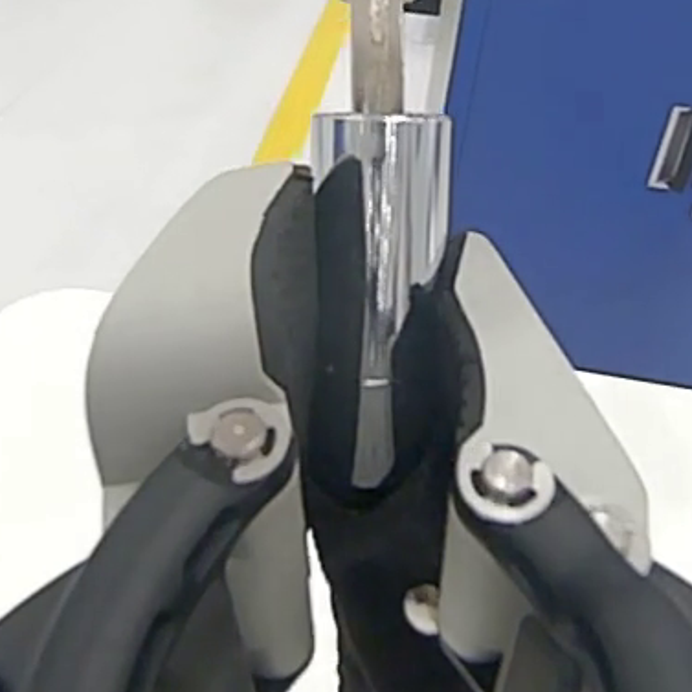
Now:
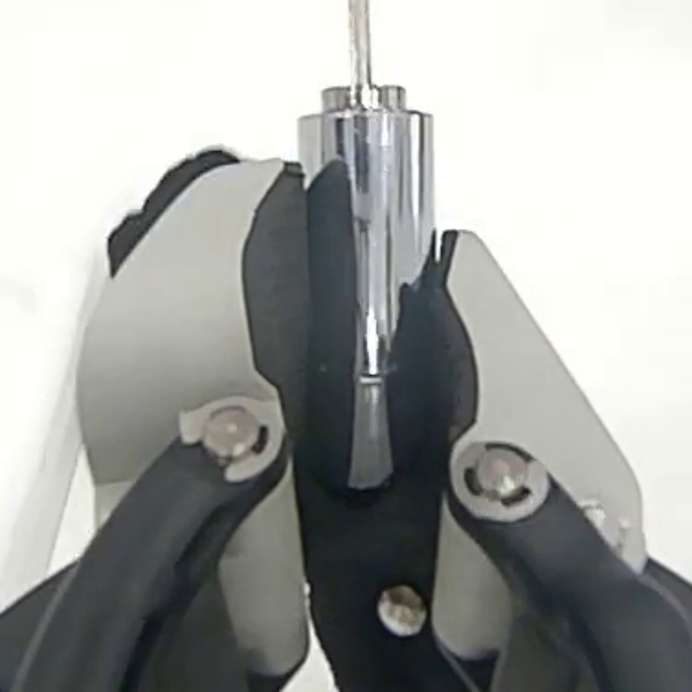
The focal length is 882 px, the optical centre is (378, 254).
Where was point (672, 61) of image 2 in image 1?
[661, 501]
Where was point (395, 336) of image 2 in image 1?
moved
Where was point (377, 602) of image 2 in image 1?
on the gripper
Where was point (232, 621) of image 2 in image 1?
on the gripper
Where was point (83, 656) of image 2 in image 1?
on the gripper
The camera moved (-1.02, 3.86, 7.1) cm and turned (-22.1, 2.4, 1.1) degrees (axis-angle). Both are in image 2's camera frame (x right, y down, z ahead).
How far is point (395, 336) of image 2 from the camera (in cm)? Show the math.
In image 1: it moved, so can't triangulate
Depth ≈ 11.0 cm
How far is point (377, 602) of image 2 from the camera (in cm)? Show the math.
In image 1: it moves with the camera, so can't triangulate
Depth ≈ 11.3 cm
